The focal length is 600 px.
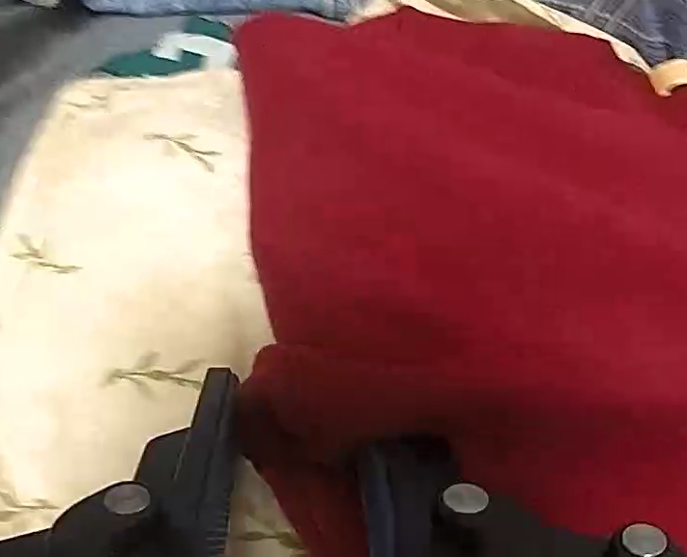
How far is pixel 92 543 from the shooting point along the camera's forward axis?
0.067 meters

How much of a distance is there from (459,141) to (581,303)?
53 mm

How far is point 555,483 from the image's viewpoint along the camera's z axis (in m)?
0.117

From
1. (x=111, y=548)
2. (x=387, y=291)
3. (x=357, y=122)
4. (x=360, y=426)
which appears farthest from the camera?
(x=357, y=122)

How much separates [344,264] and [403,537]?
0.068 m

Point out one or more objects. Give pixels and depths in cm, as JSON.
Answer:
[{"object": "cream leaf-print cloth", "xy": [92, 335], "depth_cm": 14.7}]

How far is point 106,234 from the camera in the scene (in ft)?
0.540

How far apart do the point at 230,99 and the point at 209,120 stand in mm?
15

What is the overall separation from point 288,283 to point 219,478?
54mm

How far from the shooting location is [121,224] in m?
0.167

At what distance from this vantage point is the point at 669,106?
238mm

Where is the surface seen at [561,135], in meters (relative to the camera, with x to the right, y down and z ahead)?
(0.067, -0.042, 0.169)

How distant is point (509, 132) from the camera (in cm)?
16.2

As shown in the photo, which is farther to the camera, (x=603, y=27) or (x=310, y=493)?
(x=603, y=27)

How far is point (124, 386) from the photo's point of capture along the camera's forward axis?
0.456 ft

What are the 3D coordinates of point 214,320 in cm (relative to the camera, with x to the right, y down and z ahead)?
(-3.3, 1.1, 15.1)

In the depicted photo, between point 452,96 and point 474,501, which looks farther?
point 452,96

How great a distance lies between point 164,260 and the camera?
160mm
